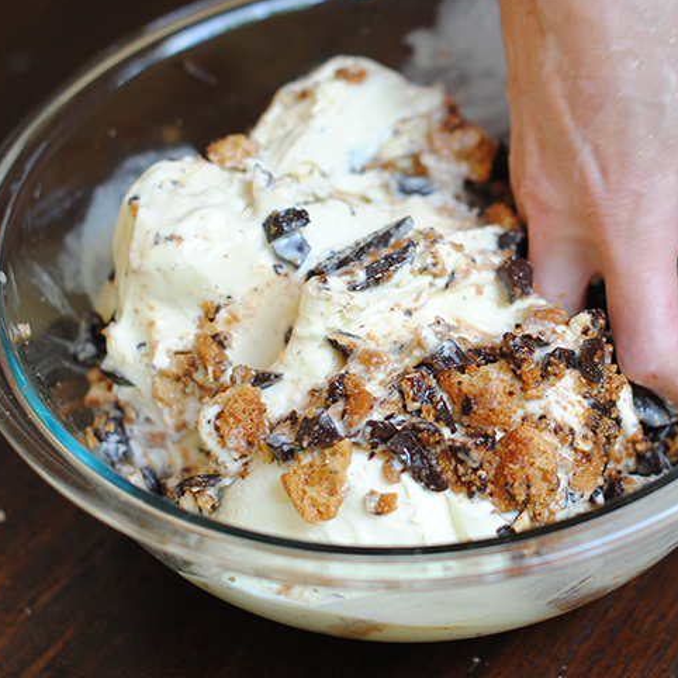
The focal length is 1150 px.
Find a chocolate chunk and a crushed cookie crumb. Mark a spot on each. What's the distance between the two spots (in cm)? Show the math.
Chocolate chunk: pixel (363, 248), depth ≈ 32.5 cm
Crushed cookie crumb: pixel (320, 481), depth ≈ 28.6 cm
Offset in the image plane ≈ 6.0 cm
Depth offset = 32.5 − 28.6 = 3.9 cm
Distance = √(offset in the image plane² + depth offset²) = √(6.0² + 3.9²) = 7.2 cm
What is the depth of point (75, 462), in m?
0.288
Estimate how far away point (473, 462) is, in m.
0.296
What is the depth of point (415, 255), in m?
0.324
